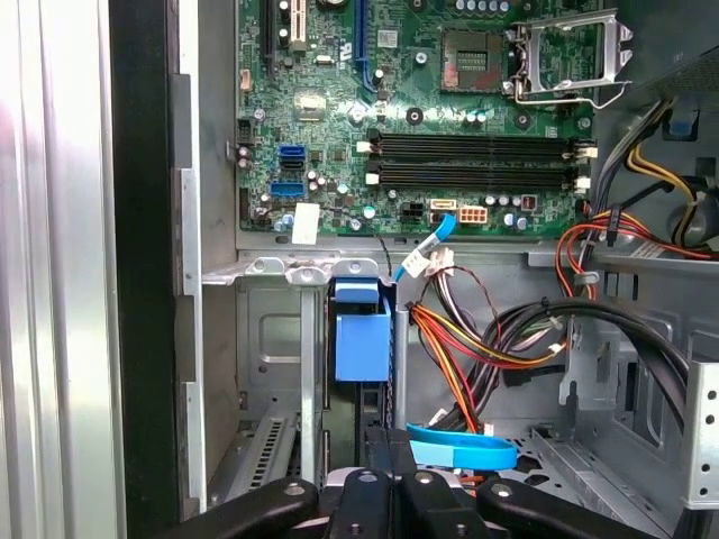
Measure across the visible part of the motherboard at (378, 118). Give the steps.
Real size ≈ 24.2 cm
Endpoints: (237, 118), (592, 118)
Size in pixels = 592 − 237 = 355 px
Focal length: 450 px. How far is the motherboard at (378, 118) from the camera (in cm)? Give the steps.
Distance = focal length × real size ÷ size in pixels = 450 × 24.2 ÷ 355 = 30.7 cm
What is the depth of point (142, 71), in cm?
14.5
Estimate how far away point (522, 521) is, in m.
0.10
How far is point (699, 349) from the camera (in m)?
0.21
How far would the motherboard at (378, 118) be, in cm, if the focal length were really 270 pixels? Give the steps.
Distance = focal length × real size ÷ size in pixels = 270 × 24.2 ÷ 355 = 18.4 cm
